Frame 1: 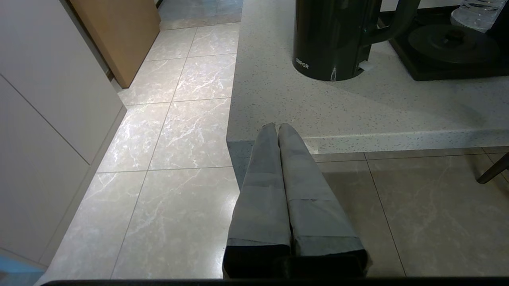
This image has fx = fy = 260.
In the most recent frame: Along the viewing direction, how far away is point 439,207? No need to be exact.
Along the camera's viewing axis, point 439,207 is 119 cm out.
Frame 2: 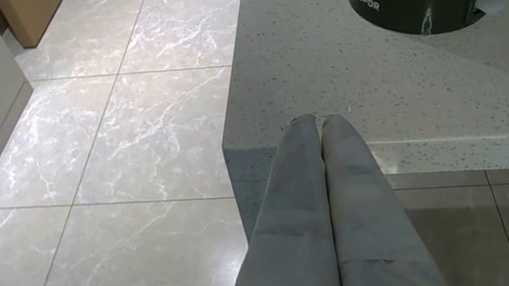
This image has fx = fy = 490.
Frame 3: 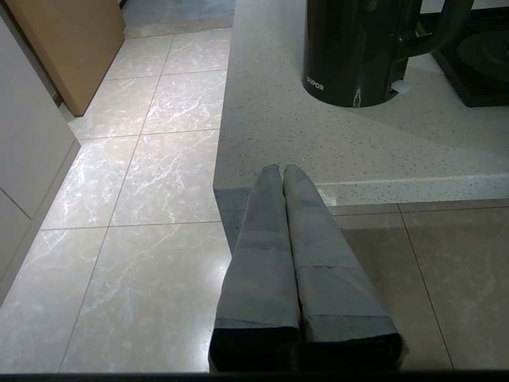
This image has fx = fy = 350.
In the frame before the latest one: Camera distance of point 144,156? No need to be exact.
Point 144,156 lies at roughly 163 cm from the camera.
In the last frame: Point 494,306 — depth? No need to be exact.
The scene depth at point 494,306 is 112 cm.
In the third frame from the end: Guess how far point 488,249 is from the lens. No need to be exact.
The depth of point 488,249 is 106 cm.
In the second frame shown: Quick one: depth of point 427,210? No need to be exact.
The photo places point 427,210 at a depth of 134 cm.
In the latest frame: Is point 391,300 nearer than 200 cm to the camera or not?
yes
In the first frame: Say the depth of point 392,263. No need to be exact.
The photo places point 392,263 at a depth of 106 cm.
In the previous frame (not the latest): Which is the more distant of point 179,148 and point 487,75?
For point 179,148 versus point 487,75, the deeper object is point 179,148.
